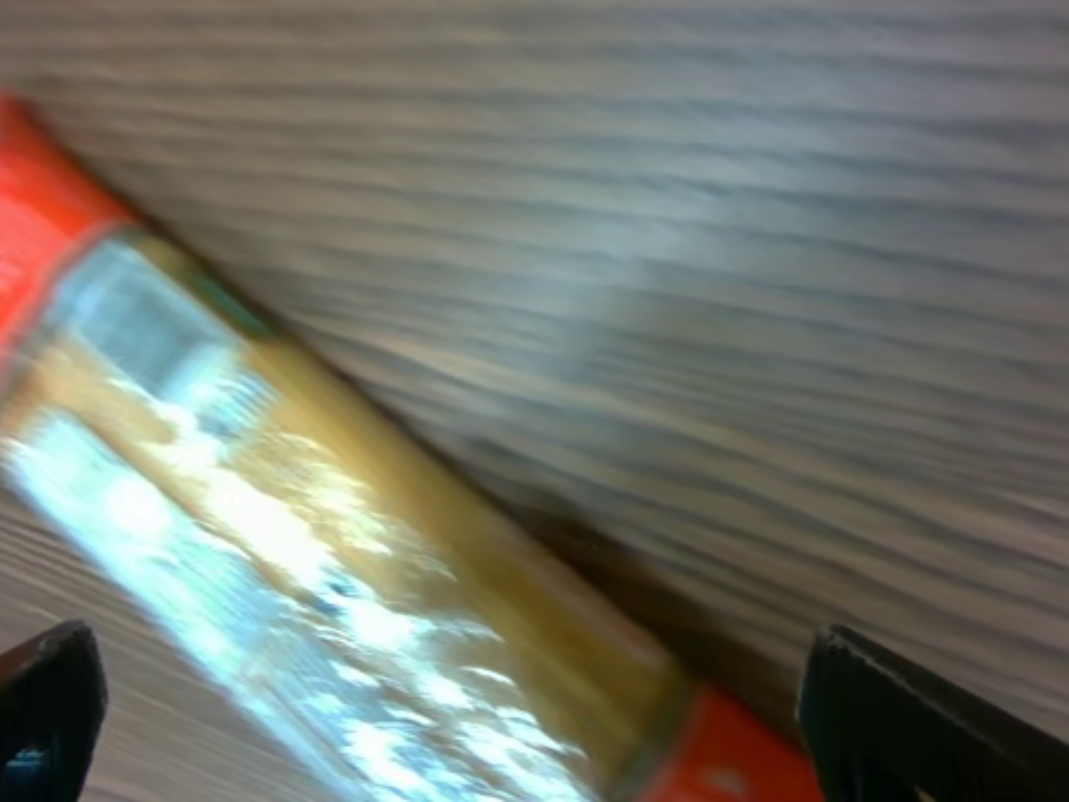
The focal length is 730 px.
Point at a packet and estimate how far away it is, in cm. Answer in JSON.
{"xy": [397, 633], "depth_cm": 16.4}
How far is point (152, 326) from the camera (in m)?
0.180
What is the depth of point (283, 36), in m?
0.195
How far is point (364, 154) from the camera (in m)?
0.192
